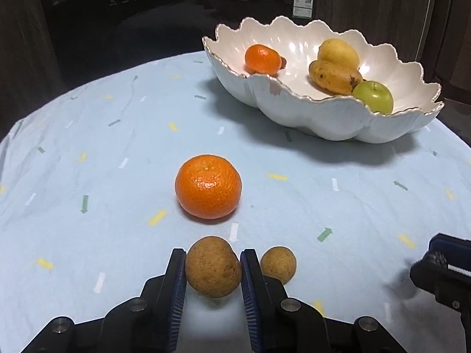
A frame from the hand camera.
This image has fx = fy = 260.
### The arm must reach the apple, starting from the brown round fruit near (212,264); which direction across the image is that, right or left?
right

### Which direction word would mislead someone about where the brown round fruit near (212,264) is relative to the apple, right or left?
right

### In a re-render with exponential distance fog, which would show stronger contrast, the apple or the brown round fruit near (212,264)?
the brown round fruit

